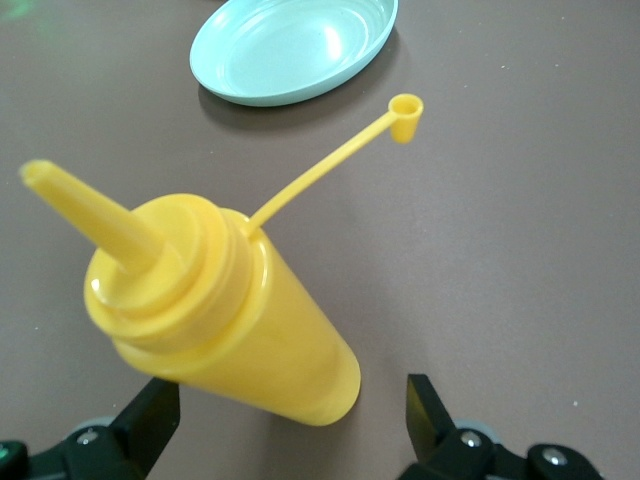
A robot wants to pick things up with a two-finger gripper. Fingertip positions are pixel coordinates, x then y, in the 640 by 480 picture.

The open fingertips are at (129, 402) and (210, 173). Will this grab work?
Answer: Yes

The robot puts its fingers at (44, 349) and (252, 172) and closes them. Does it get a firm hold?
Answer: Yes

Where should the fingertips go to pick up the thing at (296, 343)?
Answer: [[149, 429], [200, 150]]

